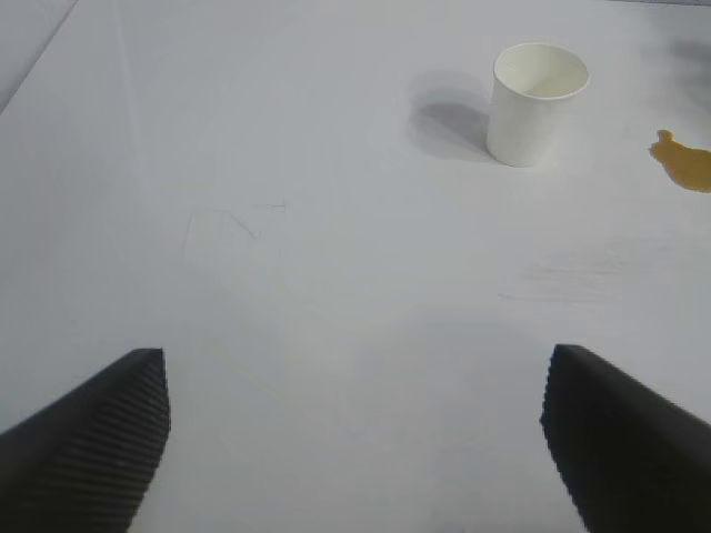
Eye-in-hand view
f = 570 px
Identify whichever of the surface at x=108, y=123 and the surface at x=560, y=406 lies farther from the camera. surface at x=108, y=123
What's the depth of the surface at x=356, y=134 in this frame? (in centimeters) Digits only. 53.0
how far is it the surface at x=128, y=284 to the surface at x=677, y=277
(in centimeters) Digits only. 41.2
What's the depth to the surface at x=677, y=277? (in centimeters) Digits only. 43.8
distance camera the surface at x=128, y=284
(in centimeters) Digits only. 42.6
Does the camera see the surface at x=428, y=38 from a shorter distance than the surface at x=202, y=386? Answer yes or no. No
Work out how far the surface at x=560, y=406 is from the surface at x=356, y=134. (in centimeters) Digits only. 43.9
